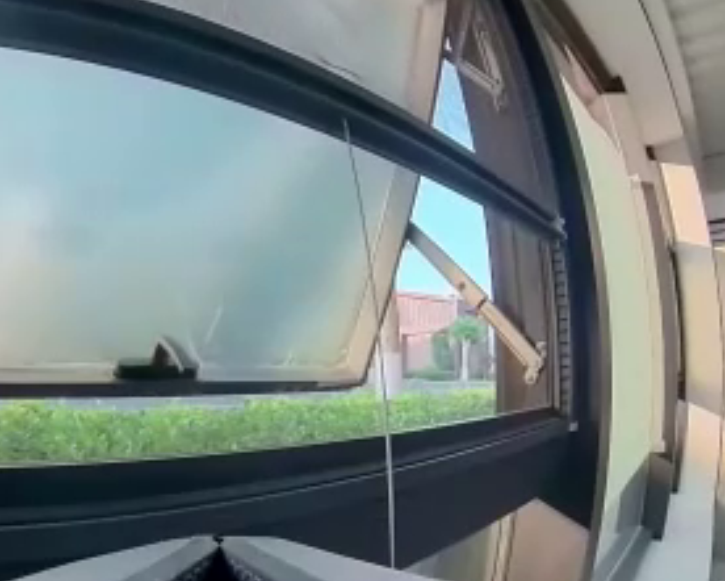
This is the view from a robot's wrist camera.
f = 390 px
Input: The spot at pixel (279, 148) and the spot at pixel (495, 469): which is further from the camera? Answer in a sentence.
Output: The spot at pixel (279, 148) is the farther one.
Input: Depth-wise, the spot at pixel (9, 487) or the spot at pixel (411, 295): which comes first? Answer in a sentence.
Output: The spot at pixel (9, 487) is closer to the camera.
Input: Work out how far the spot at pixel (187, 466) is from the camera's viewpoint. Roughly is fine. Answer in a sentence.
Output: That's 16 cm.
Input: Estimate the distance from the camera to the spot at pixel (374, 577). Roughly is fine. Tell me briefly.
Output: 8 cm or so.
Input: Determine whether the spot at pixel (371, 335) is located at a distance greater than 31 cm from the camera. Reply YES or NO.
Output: YES
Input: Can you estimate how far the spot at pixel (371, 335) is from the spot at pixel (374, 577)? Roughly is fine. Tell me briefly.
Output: Just about 66 cm.
